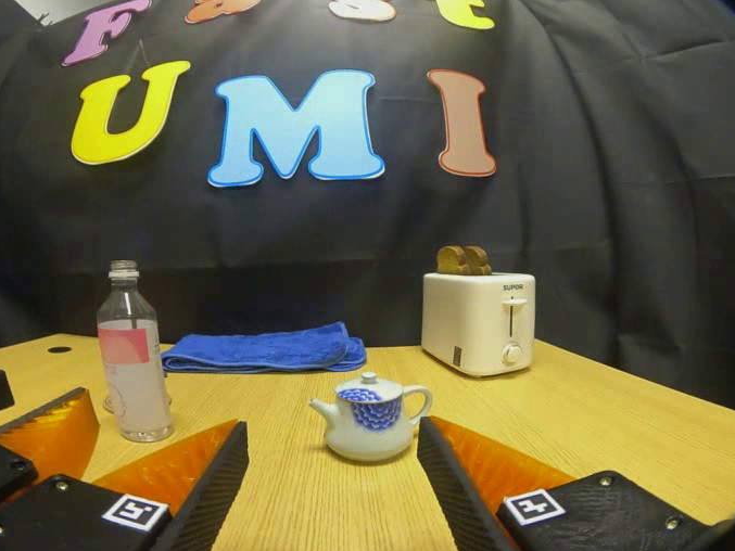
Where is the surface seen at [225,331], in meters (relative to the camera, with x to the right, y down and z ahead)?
(-0.290, 0.132, 0.662)

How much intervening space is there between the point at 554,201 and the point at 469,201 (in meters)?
0.216

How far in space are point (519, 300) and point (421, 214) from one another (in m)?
0.319

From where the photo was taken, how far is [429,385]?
46.3cm

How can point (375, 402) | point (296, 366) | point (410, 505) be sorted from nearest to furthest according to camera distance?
1. point (410, 505)
2. point (375, 402)
3. point (296, 366)

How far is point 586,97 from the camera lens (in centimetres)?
64.4

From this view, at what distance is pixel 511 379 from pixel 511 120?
67.0cm

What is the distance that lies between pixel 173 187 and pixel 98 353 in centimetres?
42.5

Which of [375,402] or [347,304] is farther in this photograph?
[347,304]

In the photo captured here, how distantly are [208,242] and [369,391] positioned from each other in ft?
1.693

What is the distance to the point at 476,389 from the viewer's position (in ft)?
1.431

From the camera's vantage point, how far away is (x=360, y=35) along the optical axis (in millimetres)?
687

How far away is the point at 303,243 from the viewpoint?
66.1cm

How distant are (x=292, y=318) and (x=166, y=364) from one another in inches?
10.67

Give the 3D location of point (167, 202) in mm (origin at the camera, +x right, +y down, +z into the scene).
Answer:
(-410, -175, 620)

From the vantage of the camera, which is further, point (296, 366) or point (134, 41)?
point (134, 41)

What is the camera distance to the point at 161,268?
62.8cm

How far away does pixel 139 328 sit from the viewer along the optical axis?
0.253m

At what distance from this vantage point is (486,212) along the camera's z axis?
2.354ft

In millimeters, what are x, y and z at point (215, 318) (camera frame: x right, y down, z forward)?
(-309, 101, 657)

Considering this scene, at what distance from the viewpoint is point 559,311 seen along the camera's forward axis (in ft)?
2.293

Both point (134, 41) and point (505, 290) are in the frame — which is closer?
point (505, 290)

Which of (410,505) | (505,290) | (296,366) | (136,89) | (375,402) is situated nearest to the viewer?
(410,505)
